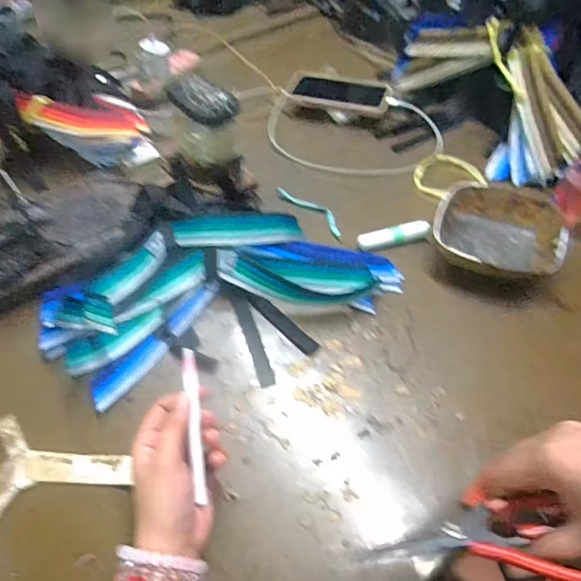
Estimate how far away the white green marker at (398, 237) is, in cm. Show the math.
Edge pixels: (357, 246), (430, 227)
Physical size across the view ≈ 9.2 cm
Apparent size = √((430 - 357)² + (246 - 227)²) = 75 px
Focal length ≈ 440 px
Depth = focal length × physical size / apparent size = 440 × 9.2 / 75 = 54.0 cm
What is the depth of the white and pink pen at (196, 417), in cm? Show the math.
Edge pixels: (187, 348), (202, 506)
Physical size across the view ≈ 12.2 cm
Apparent size = √((202 - 187)² + (506 - 348)²) = 159 px
Depth = focal length × physical size / apparent size = 440 × 12.2 / 159 = 33.8 cm
